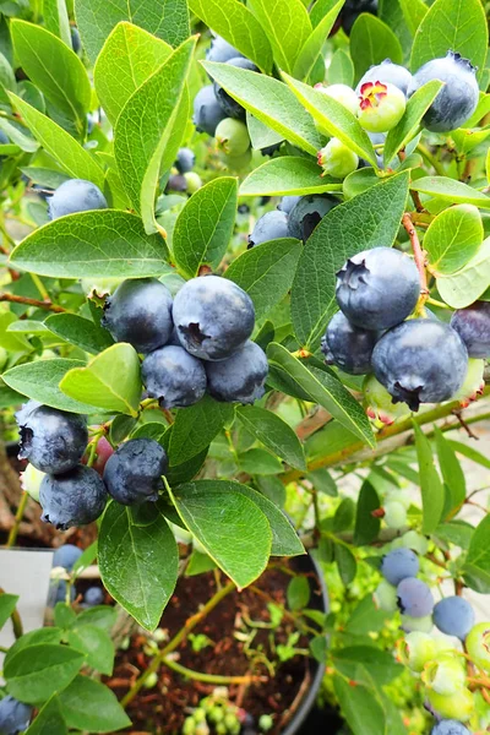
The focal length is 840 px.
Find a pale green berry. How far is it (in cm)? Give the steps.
Position in the image: (380, 107)
Edges: (373, 131), (387, 83)
Apparent size = √((387 - 373)² + (131 - 83)²) = 50 px
Physical size ≈ 1.1 cm
Distance from the camera = focal length × physical size / apparent size = 840 × 1.1 / 50 = 18.5 cm
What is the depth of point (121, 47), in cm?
17.0
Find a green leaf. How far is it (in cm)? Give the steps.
Position in the image: (151, 132)
Edges: (146, 230), (188, 39)
Apparent size = √((188 - 146)² + (230 - 39)²) = 196 px
Physical size ≈ 3.8 cm
Distance from the camera = focal length × physical size / apparent size = 840 × 3.8 / 196 = 16.3 cm
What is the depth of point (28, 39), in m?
0.215
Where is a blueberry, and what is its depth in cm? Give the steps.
Position in the image: (420, 361)
Edges: (373, 363), (467, 361)
Apparent size = √((467 - 373)² + (363 - 361)²) = 94 px
Physical size ≈ 1.8 cm
Distance from the camera = focal length × physical size / apparent size = 840 × 1.8 / 94 = 16.1 cm
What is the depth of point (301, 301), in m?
0.192
